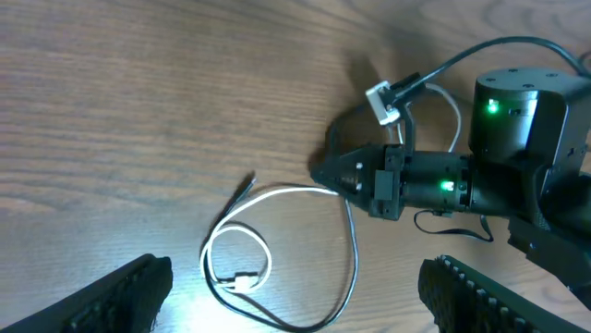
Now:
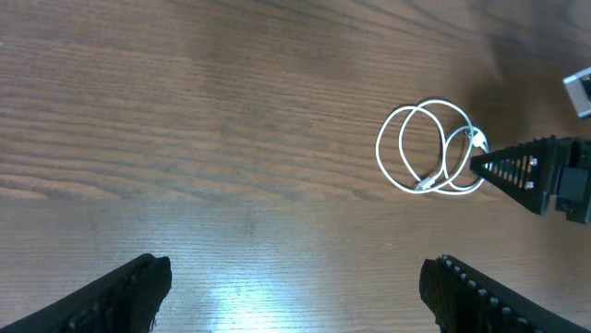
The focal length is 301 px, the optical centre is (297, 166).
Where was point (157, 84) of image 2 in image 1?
[92, 88]
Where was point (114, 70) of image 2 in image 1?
[40, 73]
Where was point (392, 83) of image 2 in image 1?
[337, 82]
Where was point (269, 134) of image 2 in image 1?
[216, 136]
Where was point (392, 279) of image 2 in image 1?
[346, 271]
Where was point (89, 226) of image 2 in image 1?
[19, 243]
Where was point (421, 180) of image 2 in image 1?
hidden
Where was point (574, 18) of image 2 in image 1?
[495, 21]
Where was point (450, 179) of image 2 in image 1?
hidden
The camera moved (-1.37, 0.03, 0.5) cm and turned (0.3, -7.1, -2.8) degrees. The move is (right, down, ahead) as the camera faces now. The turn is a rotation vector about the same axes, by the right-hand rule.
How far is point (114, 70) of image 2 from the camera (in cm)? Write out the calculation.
In image 1: (40, 73)
Lens distortion: small
With the camera's turn undone = (40, 73) rotated by (-0.3, 7.1, 2.8) degrees = (103, 72)
Parallax in x = 103 − 114 = -11 px
Pixels from centre = 103 − 297 = -194 px
Depth = (focal length × move right − pixels from centre × move ahead) ÷ parallax = (301 × (-1.37) − (-194) × 0.5) ÷ (-11) = (-412.37 − (-97)) ÷ (-11) = -315.37 ÷ (-11) = 28.7 cm
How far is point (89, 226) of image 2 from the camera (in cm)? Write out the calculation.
In image 1: (19, 243)
Lens distortion: small
With the camera's turn undone = (19, 243) rotated by (-0.3, 7.1, 2.8) degrees = (78, 226)
Parallax in x = 78 − 89 = -11 px
Pixels from centre = 78 − 297 = -219 px
Depth = (focal length × move right − pixels from centre × move ahead) ÷ parallax = (301 × (-1.37) − (-219) × 0.5) ÷ (-11) = (-412.37 − (-109.5)) ÷ (-11) = -302.87 ÷ (-11) = 27.5 cm
